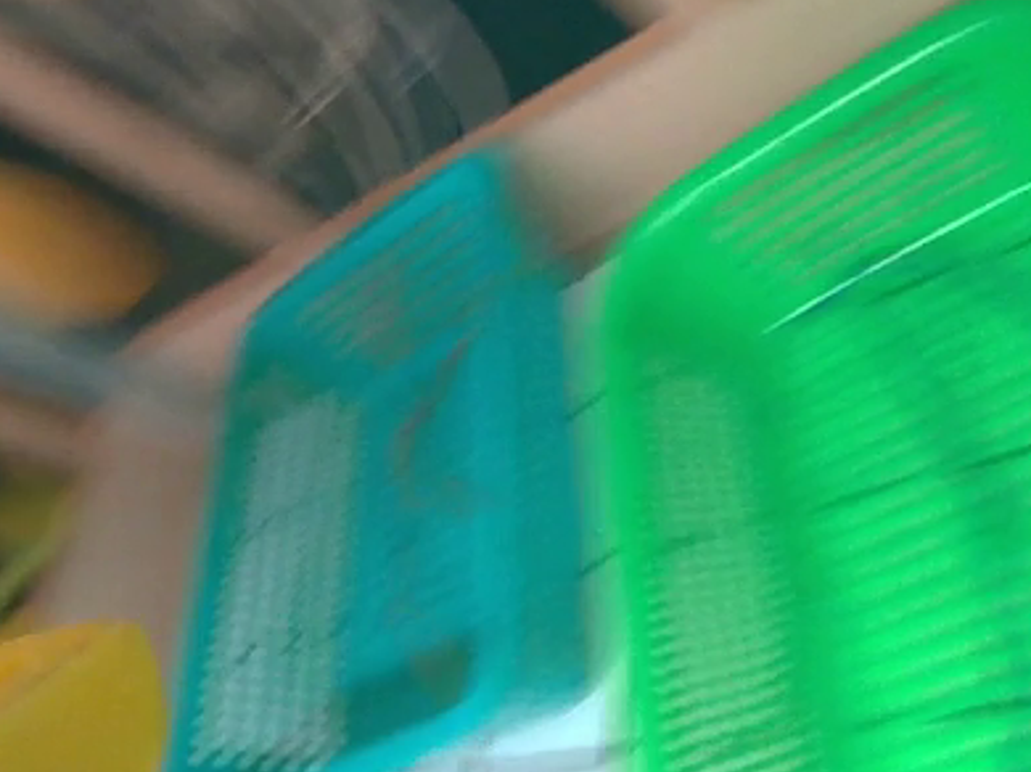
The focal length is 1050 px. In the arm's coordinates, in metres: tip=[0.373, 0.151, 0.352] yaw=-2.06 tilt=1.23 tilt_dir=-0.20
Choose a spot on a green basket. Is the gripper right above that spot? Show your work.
Green basket: at (974, 405)
Spot straight below the gripper: right of the picture
Error right in the picture ~ -0.082 m
Error up in the picture ~ 0.214 m
Picture right, in the arm's axes = (cos(yaw), sin(yaw)) = (cos(-2.06), sin(-2.06)) = (-0.470, -0.883)
Picture up, in the arm's axes = (-sin(yaw), cos(yaw)) = (0.883, -0.470)
Move = error right * picture right + error up * picture up = -0.082 * (-0.470, -0.883) + 0.214 * (0.883, -0.470) = (0.228, -0.028) m
Goal = tip + move = (0.373, 0.151) + (0.228, -0.028) = (0.601, 0.123) m
Length of the move = sqrt(0.228**2 + (-0.028)**2) = 0.230 m
Lined up (within 0.02 m)? 0.230 >= 0.02, so no
